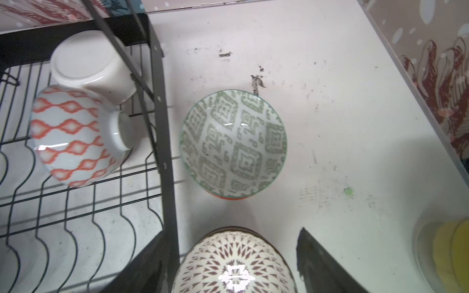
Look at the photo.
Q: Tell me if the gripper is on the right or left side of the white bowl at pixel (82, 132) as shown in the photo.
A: right
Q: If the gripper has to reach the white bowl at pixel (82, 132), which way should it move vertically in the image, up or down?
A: up
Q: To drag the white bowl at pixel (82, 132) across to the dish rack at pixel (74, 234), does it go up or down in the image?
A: down
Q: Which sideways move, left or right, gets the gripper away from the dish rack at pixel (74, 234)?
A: right
